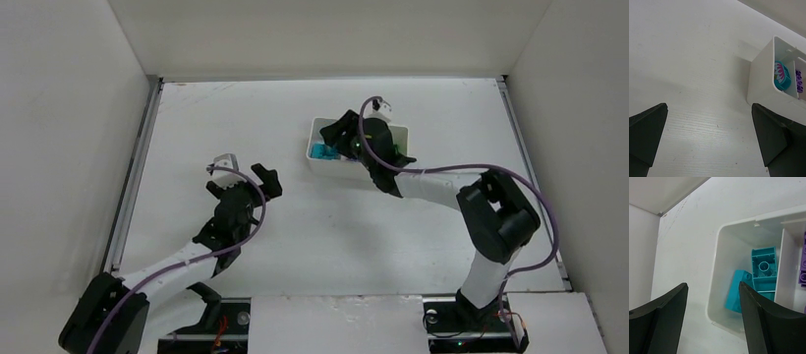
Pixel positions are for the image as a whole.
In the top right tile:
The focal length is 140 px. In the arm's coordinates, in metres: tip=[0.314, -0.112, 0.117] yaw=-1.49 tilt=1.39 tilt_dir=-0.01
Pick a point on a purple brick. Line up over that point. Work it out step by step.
Purple brick: pixel (799, 82)
Spot straight below the gripper: (685, 128)
Gap right in the picture ~ 0.257 m
Gap up in the picture ~ 0.122 m
Picture right, in the arm's axes = (cos(yaw), sin(yaw)) = (cos(-1.49), sin(-1.49)) = (0.081, -0.997)
Picture up, in the arm's axes = (-sin(yaw), cos(yaw)) = (0.997, 0.081)
Move = gap right * picture right + gap up * picture up = 0.257 * (0.081, -0.997) + 0.122 * (0.997, 0.081) = (0.142, -0.246) m
Target = tip + move = (0.314, -0.112) + (0.142, -0.246) = (0.456, -0.358) m
Length of the move = sqrt(0.142**2 + (-0.246)**2) = 0.284 m
Lined up already (within 0.02 m)? 0.284 >= 0.02, so no
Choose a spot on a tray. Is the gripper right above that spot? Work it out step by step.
Tray: pixel (760, 85)
Spot straight below the gripper: (685, 128)
Gap right in the picture ~ 0.127 m
Gap up in the picture ~ 0.083 m
Picture right, in the arm's axes = (cos(yaw), sin(yaw)) = (cos(-1.49), sin(-1.49)) = (0.081, -0.997)
Picture up, in the arm's axes = (-sin(yaw), cos(yaw)) = (0.997, 0.081)
Move = gap right * picture right + gap up * picture up = 0.127 * (0.081, -0.997) + 0.083 * (0.997, 0.081) = (0.093, -0.120) m
Target = tip + move = (0.314, -0.112) + (0.093, -0.120) = (0.407, -0.232) m
Length of the move = sqrt(0.093**2 + (-0.120)**2) = 0.152 m
Lined up (within 0.02 m)? 0.152 >= 0.02, so no
